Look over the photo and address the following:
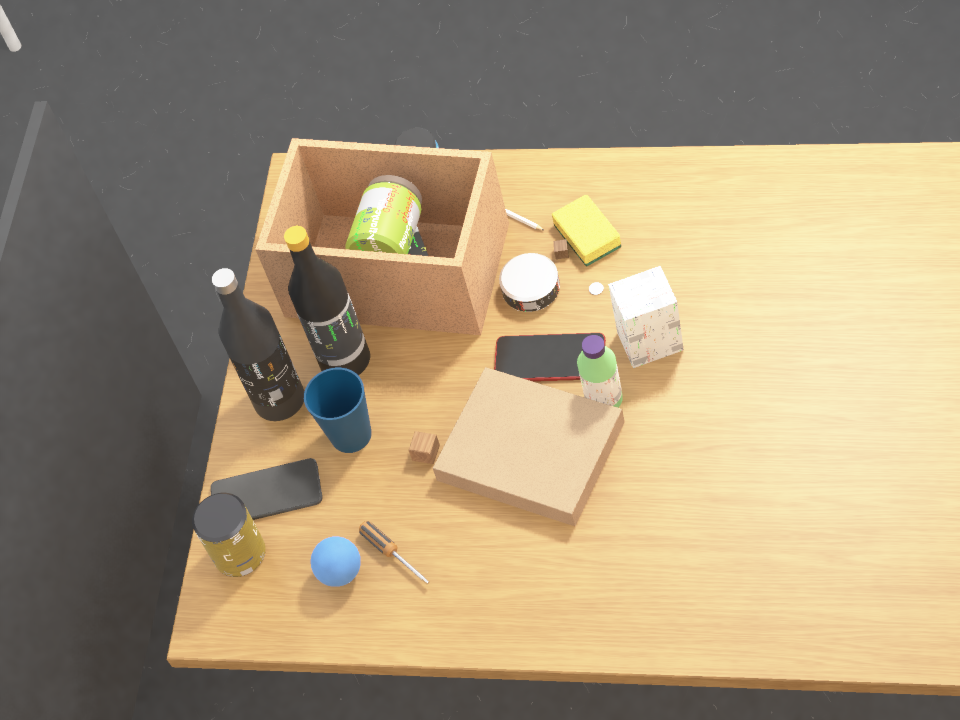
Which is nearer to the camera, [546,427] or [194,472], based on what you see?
[546,427]

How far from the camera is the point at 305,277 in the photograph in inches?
103.84

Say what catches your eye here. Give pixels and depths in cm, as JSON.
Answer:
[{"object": "bottle", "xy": [599, 372], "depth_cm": 263.4}, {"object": "block", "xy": [561, 249], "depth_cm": 285.8}]

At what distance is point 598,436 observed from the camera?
2.656 metres

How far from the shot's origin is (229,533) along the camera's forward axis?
8.464 ft

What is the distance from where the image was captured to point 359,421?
2.687 meters

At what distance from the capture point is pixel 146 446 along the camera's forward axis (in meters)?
3.471

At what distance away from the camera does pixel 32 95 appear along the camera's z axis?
4.264 meters

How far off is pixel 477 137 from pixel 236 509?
5.170 ft

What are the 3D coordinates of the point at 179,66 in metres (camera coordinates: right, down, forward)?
(-0.648, -0.633, 4.241)

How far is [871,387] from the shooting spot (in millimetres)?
2672

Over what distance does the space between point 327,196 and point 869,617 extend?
40.35 inches

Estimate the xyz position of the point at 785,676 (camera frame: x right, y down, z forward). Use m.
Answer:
(0.383, 0.397, 2.465)

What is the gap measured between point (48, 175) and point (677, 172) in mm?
971

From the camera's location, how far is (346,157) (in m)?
2.847

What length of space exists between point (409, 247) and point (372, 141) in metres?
1.294

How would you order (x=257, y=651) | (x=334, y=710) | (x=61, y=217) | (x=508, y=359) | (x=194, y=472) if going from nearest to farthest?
(x=257, y=651) < (x=508, y=359) < (x=61, y=217) < (x=334, y=710) < (x=194, y=472)

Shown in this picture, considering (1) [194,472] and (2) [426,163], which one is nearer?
(2) [426,163]
